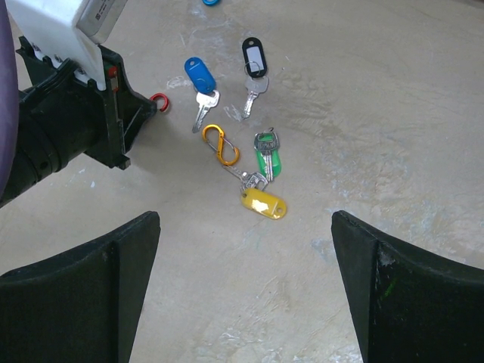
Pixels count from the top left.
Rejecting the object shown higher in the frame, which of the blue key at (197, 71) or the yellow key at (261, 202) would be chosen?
The yellow key
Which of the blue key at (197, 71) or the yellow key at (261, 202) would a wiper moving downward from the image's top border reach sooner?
The blue key
